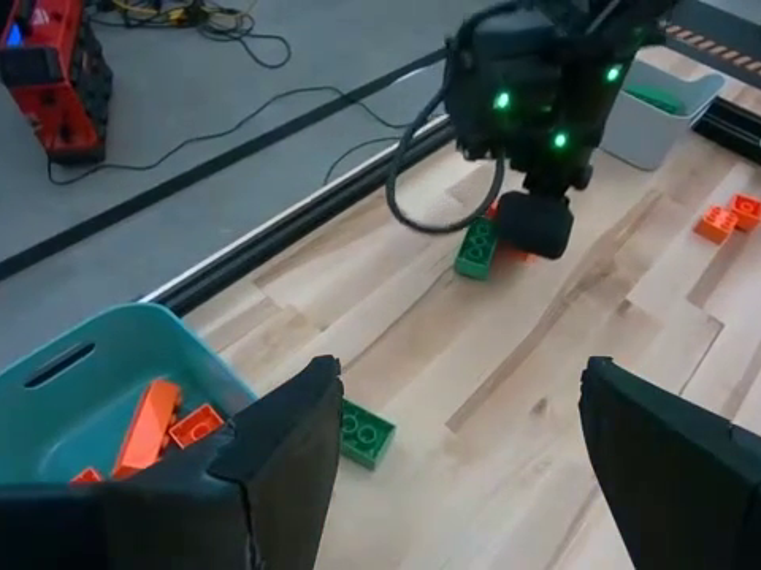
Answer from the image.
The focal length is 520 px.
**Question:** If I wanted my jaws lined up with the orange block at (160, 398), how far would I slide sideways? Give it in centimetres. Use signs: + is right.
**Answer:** -19.5

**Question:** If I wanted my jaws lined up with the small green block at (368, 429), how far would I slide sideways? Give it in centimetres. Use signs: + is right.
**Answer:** -4.6

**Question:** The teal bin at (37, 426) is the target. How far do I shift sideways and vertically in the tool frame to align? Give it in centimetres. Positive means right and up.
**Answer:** (-27.4, -15.4)

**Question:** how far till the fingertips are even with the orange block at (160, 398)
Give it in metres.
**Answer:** 0.222

